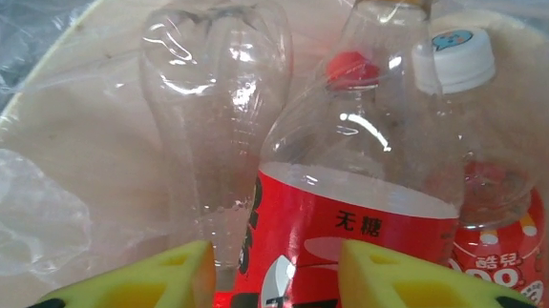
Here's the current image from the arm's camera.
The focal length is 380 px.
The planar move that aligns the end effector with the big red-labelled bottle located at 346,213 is 1.9 cm to the right and 0.3 cm up.
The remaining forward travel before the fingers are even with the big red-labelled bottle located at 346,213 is 1.4 cm.
